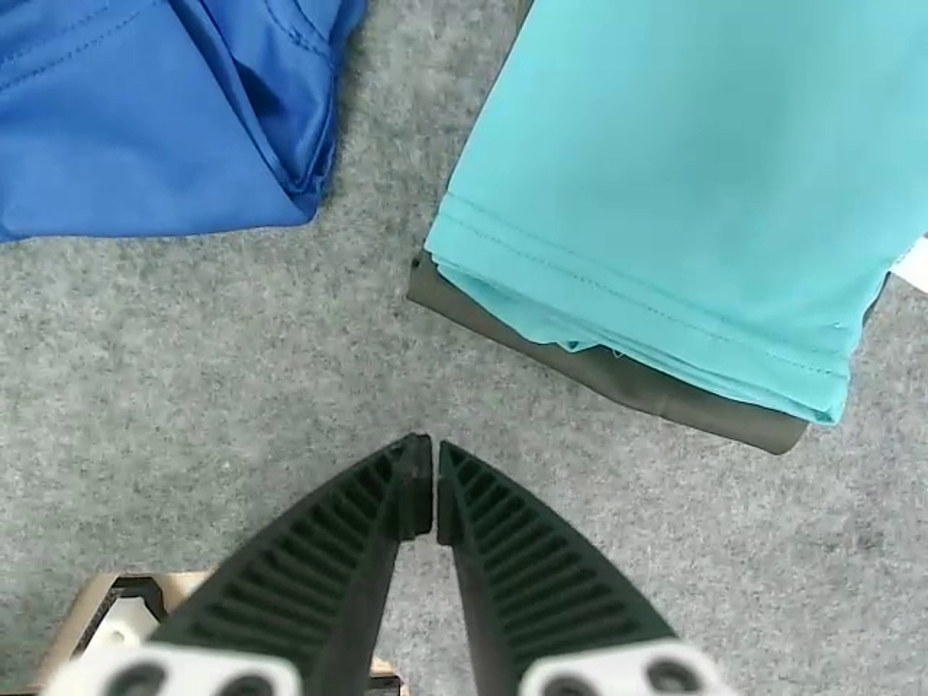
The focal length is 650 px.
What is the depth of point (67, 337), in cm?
23.6
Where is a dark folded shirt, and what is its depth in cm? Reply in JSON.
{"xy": [624, 380], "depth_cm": 23.9}
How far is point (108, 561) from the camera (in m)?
0.255
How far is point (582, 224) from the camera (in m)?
0.200
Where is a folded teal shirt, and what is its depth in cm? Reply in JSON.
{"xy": [696, 190], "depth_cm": 19.8}
